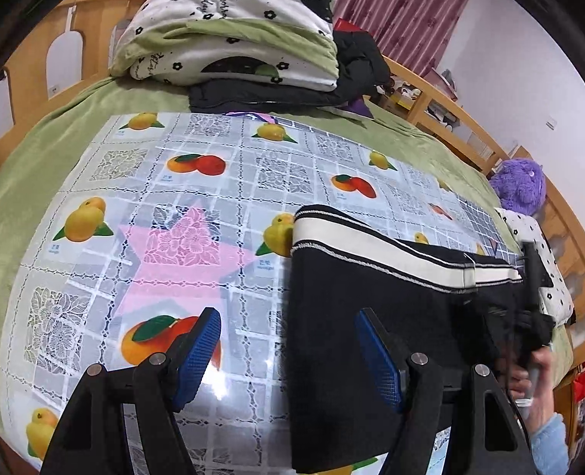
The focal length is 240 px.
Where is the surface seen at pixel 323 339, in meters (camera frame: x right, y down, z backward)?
(0.024, 0.078, -0.168)

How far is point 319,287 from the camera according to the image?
0.196 m

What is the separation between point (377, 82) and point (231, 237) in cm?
68.8

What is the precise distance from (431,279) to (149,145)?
444mm

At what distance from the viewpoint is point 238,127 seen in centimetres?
39.2

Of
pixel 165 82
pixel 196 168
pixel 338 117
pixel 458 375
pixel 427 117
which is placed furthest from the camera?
pixel 427 117

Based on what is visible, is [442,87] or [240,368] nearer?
[240,368]

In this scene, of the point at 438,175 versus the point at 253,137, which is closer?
the point at 253,137

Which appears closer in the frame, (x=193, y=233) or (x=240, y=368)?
(x=240, y=368)

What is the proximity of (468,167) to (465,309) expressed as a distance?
1.169 metres

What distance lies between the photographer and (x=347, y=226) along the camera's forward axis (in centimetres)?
24.5

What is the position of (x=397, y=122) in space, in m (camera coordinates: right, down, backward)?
(0.442, -0.488, -0.839)

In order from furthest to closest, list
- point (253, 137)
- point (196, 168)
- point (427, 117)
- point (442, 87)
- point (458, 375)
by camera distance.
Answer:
point (442, 87)
point (427, 117)
point (253, 137)
point (196, 168)
point (458, 375)

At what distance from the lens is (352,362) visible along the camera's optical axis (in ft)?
0.533

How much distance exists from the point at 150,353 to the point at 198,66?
1.836 feet

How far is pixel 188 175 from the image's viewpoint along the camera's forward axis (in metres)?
0.279

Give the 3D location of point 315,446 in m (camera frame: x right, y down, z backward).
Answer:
(0.017, 0.143, -0.114)

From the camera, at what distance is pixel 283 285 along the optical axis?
0.231 meters

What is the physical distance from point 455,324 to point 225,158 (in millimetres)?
393

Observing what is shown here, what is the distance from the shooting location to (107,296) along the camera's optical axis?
0.156 m

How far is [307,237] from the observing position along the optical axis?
8.99 inches

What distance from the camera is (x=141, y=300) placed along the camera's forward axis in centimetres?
16.8

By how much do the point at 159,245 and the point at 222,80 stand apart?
0.438 metres
